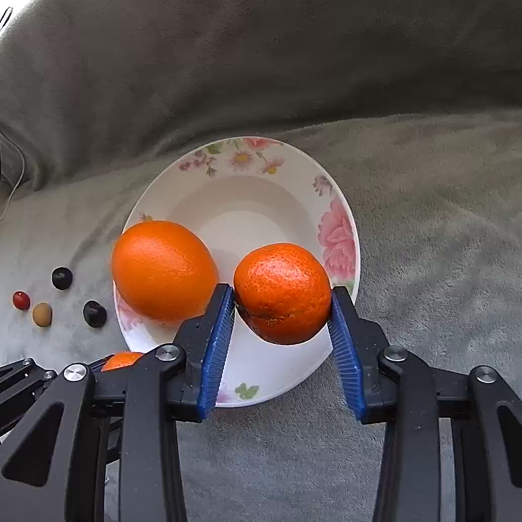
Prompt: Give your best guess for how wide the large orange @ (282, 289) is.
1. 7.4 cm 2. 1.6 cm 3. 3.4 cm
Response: 3

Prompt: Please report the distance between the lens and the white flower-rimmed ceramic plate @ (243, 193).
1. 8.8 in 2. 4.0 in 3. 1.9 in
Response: 1

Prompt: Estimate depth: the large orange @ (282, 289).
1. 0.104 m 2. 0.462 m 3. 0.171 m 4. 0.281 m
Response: 1

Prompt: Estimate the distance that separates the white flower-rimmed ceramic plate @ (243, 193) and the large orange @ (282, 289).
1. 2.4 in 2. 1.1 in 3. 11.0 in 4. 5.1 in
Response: 4

